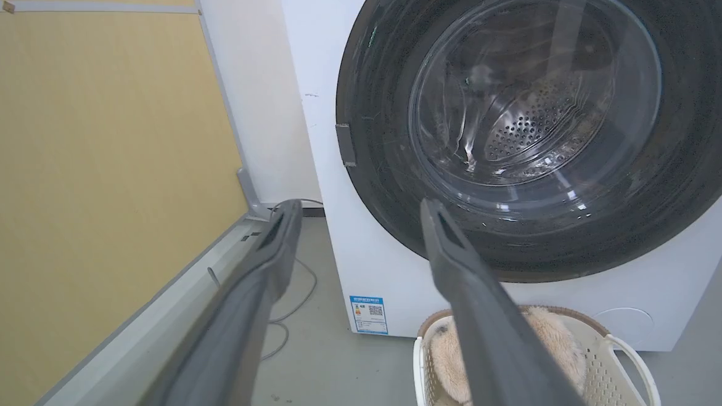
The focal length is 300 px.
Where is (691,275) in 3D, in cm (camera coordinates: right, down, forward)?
(50.9, 11.4, 43.4)

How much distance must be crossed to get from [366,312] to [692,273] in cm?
54.7

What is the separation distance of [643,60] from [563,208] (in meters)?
0.211

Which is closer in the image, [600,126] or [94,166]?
[600,126]

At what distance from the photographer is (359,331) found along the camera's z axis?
0.670 meters

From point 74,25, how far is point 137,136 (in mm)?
256

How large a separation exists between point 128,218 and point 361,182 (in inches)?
25.46

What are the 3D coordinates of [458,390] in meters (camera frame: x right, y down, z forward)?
(0.149, 0.288, 0.466)

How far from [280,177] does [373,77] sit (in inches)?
33.81

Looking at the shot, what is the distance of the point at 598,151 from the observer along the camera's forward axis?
41.7cm

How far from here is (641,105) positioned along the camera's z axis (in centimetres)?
35.3

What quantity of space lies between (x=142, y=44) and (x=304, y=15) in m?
0.607

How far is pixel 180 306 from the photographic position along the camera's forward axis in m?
0.894

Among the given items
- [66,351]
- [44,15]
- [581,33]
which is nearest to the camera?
[581,33]

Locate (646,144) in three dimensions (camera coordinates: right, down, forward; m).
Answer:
(0.370, -0.075, 0.367)

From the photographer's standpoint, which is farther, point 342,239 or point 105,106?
point 105,106

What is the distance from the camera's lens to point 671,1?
276mm

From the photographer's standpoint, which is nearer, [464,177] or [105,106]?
[464,177]

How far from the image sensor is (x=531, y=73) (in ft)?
1.267

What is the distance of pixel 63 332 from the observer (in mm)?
618

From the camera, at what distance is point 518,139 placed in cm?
43.7

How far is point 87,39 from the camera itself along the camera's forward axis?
60.3 centimetres

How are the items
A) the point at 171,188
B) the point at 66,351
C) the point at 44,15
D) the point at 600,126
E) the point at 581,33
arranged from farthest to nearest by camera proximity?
1. the point at 171,188
2. the point at 66,351
3. the point at 44,15
4. the point at 600,126
5. the point at 581,33
